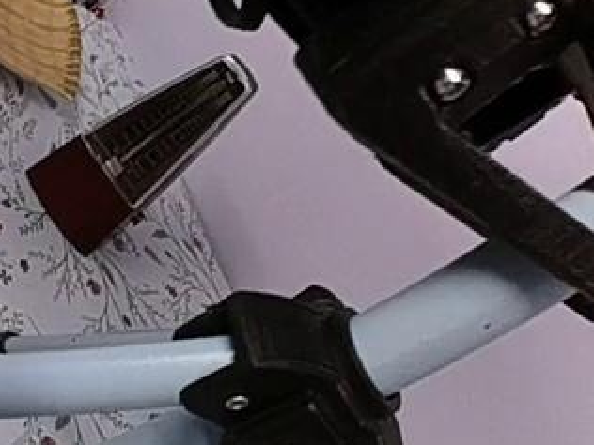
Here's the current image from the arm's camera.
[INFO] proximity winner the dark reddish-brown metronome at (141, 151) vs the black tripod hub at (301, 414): black tripod hub
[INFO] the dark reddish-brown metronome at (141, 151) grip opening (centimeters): 7.1
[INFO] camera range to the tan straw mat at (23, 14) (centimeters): 66.7
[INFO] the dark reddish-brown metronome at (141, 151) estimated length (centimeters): 20.7
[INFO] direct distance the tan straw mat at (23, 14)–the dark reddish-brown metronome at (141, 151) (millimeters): 278
